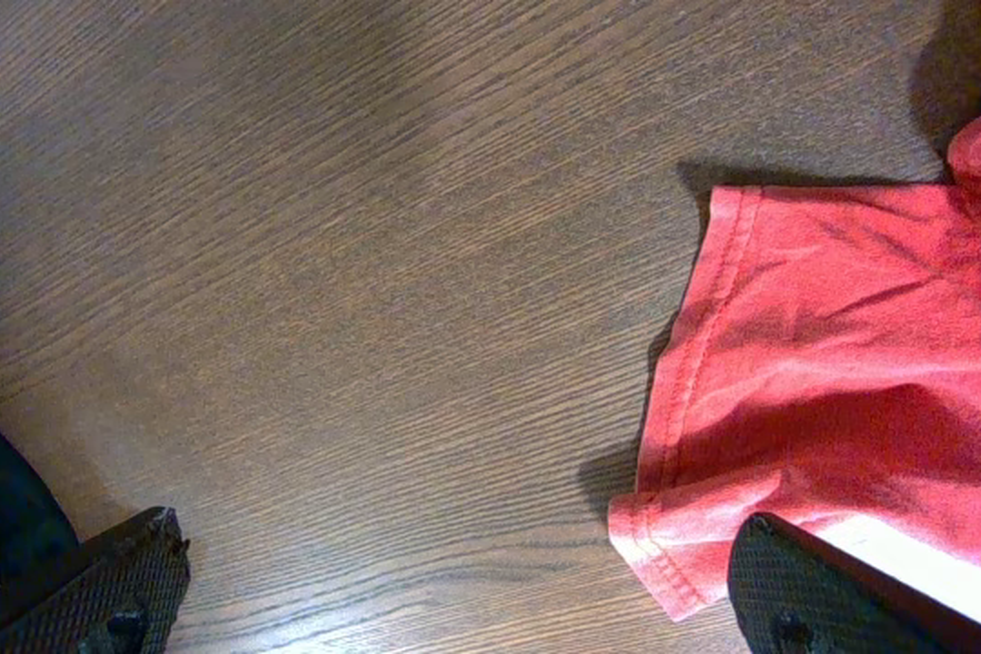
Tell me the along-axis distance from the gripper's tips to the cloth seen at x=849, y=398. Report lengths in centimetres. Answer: 10.1
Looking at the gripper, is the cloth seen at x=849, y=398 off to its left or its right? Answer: right
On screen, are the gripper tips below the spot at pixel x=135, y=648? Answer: no
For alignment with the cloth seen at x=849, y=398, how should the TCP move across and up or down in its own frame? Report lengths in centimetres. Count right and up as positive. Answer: 13.3, -3.5
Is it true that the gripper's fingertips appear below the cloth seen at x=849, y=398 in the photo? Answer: yes
